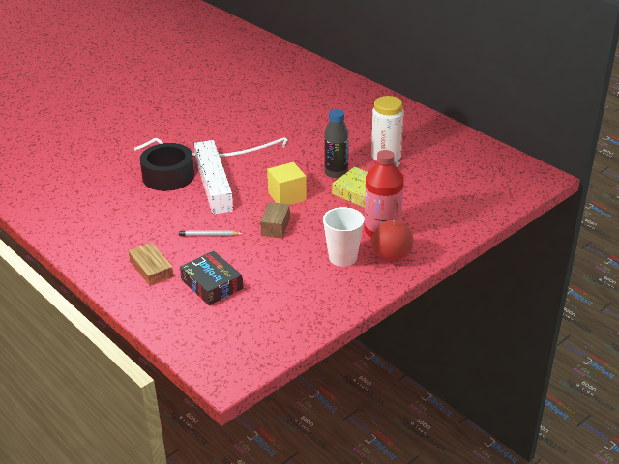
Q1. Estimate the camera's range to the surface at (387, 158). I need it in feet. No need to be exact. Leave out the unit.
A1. 5

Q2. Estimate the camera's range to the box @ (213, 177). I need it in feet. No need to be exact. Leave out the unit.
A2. 6

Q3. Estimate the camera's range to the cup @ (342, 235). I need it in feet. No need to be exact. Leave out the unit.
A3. 5

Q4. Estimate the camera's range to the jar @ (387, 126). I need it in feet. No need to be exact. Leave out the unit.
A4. 6

